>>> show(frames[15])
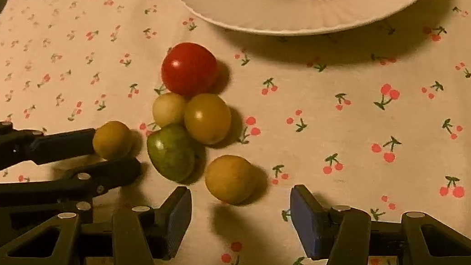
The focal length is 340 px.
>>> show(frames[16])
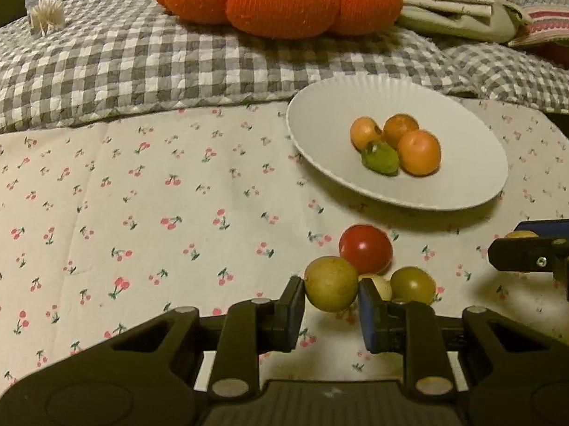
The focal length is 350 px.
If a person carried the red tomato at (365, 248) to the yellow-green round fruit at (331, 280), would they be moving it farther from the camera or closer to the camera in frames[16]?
Closer
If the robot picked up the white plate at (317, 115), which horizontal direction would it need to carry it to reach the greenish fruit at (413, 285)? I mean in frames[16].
Right
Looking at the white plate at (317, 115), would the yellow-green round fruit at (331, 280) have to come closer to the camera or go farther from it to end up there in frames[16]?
Farther
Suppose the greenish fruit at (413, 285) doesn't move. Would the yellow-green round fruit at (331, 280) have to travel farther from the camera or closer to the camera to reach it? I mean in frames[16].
Farther
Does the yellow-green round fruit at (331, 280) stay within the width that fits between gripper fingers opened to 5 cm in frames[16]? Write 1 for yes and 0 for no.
1
